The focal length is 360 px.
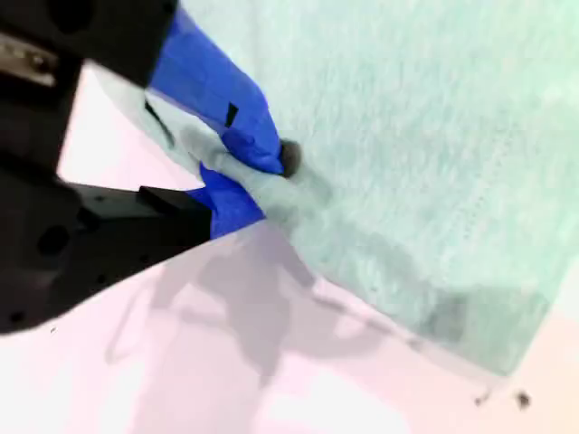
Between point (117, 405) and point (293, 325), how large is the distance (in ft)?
0.27

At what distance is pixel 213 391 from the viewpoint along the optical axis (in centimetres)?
10.9

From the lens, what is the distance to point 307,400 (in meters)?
0.09

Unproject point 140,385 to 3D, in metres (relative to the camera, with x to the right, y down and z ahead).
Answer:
(-0.054, 0.059, 0.127)

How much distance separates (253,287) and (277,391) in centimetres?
3.1

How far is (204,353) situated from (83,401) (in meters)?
0.07

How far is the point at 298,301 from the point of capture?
0.333ft

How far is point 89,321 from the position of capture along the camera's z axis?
0.15 m

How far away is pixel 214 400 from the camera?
10.8 centimetres

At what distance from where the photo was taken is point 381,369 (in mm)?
85

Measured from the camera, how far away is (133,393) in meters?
0.13

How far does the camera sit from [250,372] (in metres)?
0.10

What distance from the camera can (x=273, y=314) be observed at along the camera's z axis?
0.343 ft

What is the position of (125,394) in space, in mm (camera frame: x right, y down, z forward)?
(-61, 64, 130)

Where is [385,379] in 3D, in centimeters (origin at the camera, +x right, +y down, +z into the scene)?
(2.2, 3.7, 8.4)
